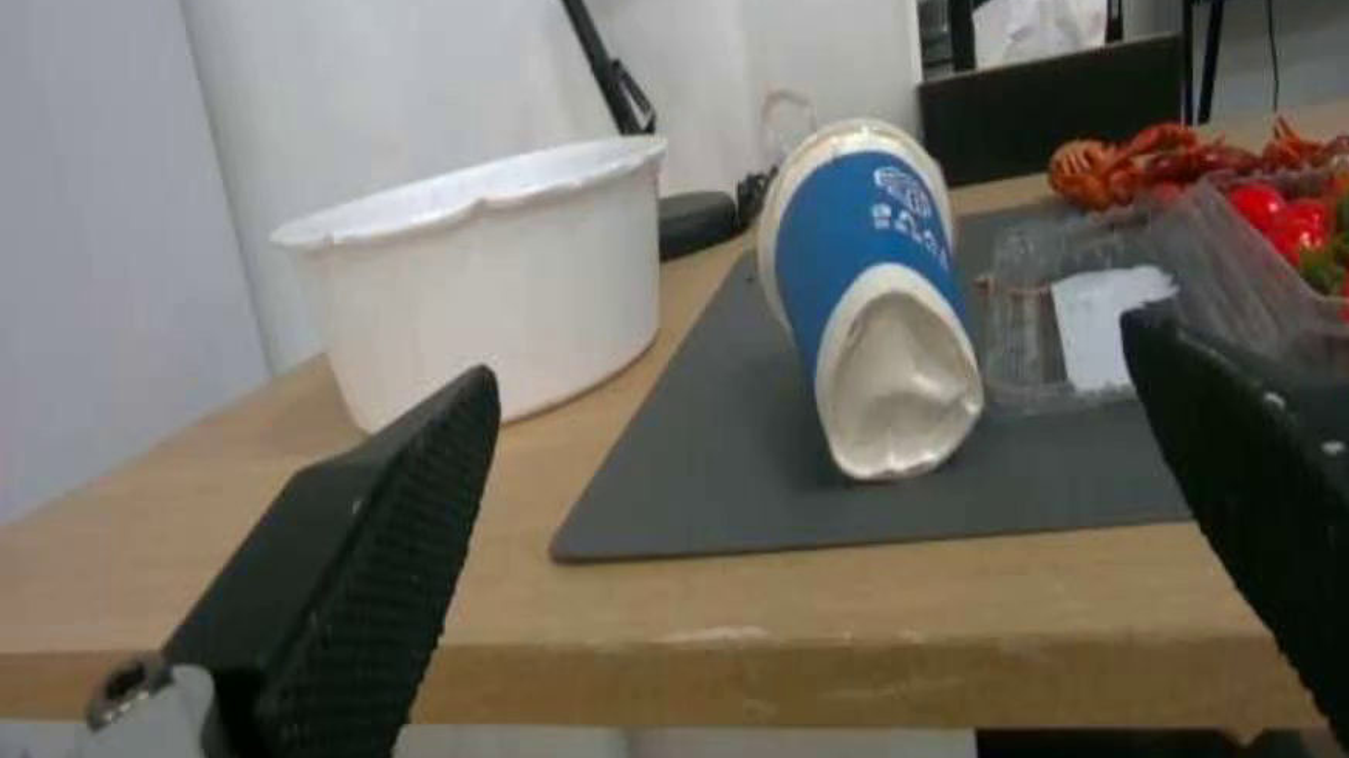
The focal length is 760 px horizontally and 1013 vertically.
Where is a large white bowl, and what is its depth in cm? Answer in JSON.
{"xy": [519, 265], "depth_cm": 37.7}
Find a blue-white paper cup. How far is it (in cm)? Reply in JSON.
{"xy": [853, 223], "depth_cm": 29.1}
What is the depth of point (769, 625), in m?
0.223
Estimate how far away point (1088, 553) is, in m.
0.221
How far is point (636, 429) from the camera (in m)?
0.363
